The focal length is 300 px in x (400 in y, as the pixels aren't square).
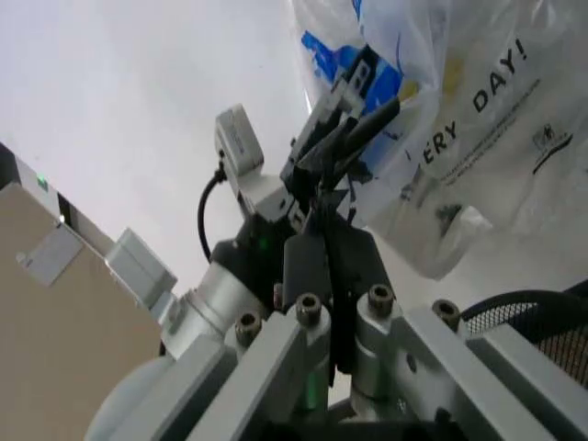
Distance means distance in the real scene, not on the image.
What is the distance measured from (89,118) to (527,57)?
760 mm

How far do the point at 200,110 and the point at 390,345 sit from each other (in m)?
0.506

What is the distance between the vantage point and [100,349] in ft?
6.194

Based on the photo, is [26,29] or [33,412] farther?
[33,412]

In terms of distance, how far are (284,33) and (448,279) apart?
0.388 m

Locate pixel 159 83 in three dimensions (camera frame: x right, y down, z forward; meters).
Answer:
(-0.235, -0.190, 0.525)

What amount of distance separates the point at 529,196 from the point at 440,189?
0.345 ft

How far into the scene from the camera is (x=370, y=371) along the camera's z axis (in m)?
0.094

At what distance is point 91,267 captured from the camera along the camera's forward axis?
2.074 m

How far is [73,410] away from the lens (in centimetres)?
170.2

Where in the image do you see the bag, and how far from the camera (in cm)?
(458, 118), 33.7 cm

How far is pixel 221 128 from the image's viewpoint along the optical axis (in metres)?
0.234

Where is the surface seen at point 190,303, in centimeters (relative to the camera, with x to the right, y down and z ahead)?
(-7.5, 4.3, 22.1)

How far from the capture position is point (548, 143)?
32.3 centimetres

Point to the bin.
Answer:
(528, 318)

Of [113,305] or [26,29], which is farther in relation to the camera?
[113,305]

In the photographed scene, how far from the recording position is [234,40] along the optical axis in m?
0.436

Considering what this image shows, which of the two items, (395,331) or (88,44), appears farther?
(88,44)

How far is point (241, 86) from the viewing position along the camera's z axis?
0.469 metres
